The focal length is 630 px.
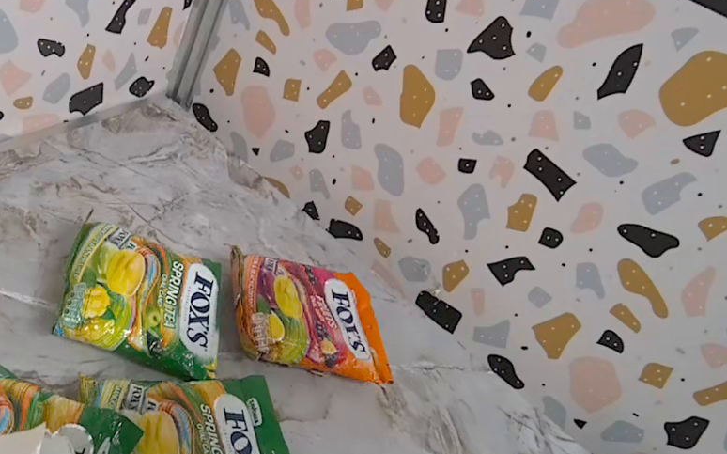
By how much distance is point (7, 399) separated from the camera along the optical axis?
14.93 inches

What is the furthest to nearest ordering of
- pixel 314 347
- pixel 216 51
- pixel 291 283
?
pixel 216 51
pixel 291 283
pixel 314 347

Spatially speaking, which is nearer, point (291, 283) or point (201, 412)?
point (201, 412)

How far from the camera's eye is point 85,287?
482 mm

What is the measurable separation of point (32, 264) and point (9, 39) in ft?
0.724

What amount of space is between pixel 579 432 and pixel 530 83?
0.379 meters

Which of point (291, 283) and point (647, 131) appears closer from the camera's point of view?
point (291, 283)

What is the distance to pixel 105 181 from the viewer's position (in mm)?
640

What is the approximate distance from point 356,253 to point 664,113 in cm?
34.3

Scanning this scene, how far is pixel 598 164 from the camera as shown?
738mm

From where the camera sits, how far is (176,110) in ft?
2.669

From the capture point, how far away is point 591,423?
0.807 meters

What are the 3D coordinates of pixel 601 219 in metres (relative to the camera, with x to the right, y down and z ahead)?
(0.229, -0.001, 0.749)

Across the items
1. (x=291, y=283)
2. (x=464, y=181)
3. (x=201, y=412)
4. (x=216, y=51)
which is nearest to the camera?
(x=201, y=412)

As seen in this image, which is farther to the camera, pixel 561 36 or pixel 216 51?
pixel 216 51

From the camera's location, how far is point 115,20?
0.700 meters

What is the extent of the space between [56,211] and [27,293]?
11.0 centimetres

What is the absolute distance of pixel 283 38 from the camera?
2.677 ft

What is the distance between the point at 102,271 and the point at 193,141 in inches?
12.19

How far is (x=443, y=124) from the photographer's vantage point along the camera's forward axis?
30.60 inches

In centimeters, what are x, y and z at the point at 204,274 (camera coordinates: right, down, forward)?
(-15.0, 4.2, 57.6)

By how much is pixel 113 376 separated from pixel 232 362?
0.117 metres

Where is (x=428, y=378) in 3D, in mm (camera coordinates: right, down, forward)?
(61, 150, 688)
